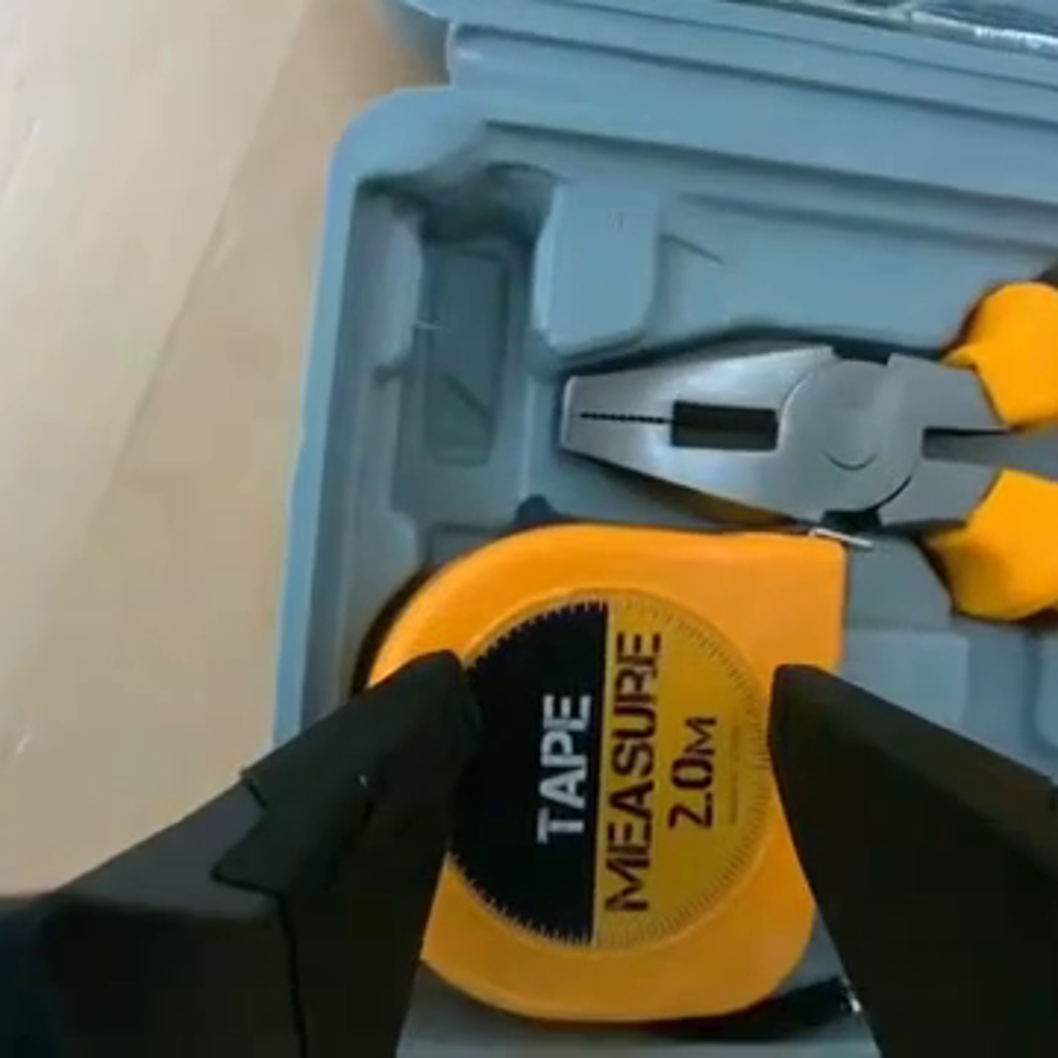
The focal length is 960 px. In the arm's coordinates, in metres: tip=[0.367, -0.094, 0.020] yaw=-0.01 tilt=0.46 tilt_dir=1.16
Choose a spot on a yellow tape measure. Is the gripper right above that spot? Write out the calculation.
Yellow tape measure: at (606, 880)
Where the gripper would land: (631, 703)
Gap right in the image: about -0.004 m
Gap up in the image: about -0.018 m
Image right, in the arm's axes = (cos(yaw), sin(yaw)) = (cos(-0.01), sin(-0.01)) = (1.000, -0.010)
Image up, in the arm's axes = (-sin(yaw), cos(yaw)) = (0.010, 1.000)
Move = gap right * image right + gap up * image up = -0.004 * (1.000, -0.010) + (-0.018) * (0.010, 1.000) = (-0.004, -0.018) m
Goal = tip + move = (0.367, -0.094) + (-0.004, -0.018) = (0.363, -0.112) m
Distance to move = sqrt((-0.004)^2 + (-0.018)^2) = 0.018 m
Lined up (within 0.02 m)? 0.018 < 0.02, so yes
